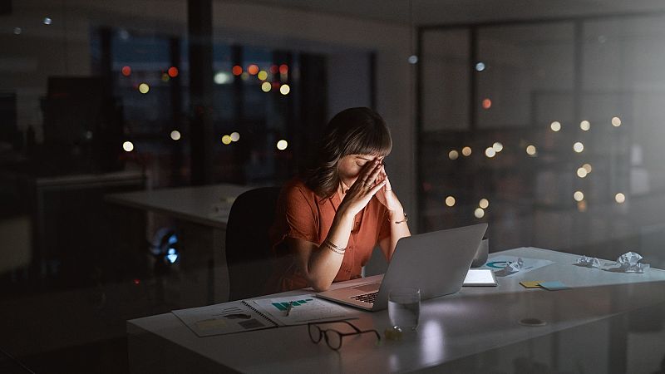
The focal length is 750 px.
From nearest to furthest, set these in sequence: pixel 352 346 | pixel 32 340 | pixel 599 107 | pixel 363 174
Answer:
pixel 352 346, pixel 363 174, pixel 32 340, pixel 599 107

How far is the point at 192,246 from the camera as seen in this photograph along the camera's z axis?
14.2ft

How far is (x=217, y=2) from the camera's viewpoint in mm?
4160

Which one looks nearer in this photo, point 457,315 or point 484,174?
point 457,315

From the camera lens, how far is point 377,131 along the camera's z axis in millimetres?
2270

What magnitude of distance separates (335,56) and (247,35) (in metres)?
0.59

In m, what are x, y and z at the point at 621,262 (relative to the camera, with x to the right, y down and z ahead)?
(0.86, 0.22, 2.23)

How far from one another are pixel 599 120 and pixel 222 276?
2483mm

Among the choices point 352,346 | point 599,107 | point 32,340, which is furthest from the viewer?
point 599,107

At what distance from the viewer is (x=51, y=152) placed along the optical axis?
3838 mm

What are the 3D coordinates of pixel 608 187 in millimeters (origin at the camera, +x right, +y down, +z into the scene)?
(1702, 3, 4652)

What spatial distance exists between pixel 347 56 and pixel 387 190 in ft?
8.01

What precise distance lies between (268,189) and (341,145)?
37 centimetres

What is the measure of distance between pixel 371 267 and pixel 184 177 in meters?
1.24

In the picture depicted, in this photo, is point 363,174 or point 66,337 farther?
point 66,337

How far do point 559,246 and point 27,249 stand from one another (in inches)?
128

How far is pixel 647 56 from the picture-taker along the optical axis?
172 inches

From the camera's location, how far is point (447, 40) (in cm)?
496

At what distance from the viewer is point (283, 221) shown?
88.2 inches

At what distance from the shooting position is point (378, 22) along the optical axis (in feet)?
15.4

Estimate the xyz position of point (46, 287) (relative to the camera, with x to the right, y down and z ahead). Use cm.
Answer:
(-153, 54, 404)

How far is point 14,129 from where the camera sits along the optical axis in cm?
373
